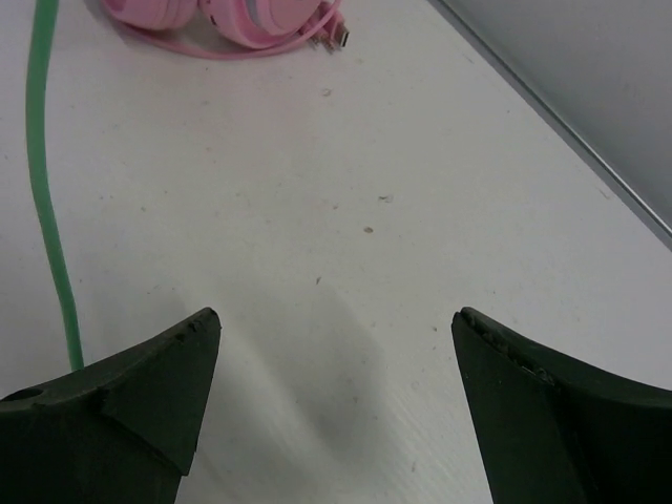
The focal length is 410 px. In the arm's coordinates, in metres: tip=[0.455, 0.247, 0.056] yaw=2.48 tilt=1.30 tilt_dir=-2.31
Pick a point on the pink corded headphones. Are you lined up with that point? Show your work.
Pink corded headphones: pixel (269, 26)
Going straight down, the gripper lands at: (297, 358)
Error right in the image ≈ -0.033 m
Error up in the image ≈ 0.192 m
Image right, in the arm's axes = (cos(yaw), sin(yaw)) = (cos(2.48), sin(2.48)) = (-0.789, 0.614)
Image up, in the arm's axes = (-sin(yaw), cos(yaw)) = (-0.614, -0.789)
Move = error right × image right + error up × image up = -0.033 × (-0.789, 0.614) + 0.192 × (-0.614, -0.789) = (-0.092, -0.172) m
Goal = tip + move = (0.455, 0.247) + (-0.092, -0.172) = (0.363, 0.075) m
Length of the move = √((-0.092)² + (-0.172)²) = 0.195 m
Lined up (within 0.02 m)? 0.195 ≥ 0.02, so no
